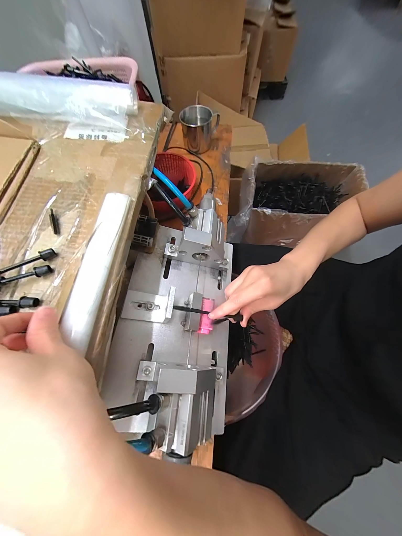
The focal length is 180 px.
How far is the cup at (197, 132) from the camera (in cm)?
42.3
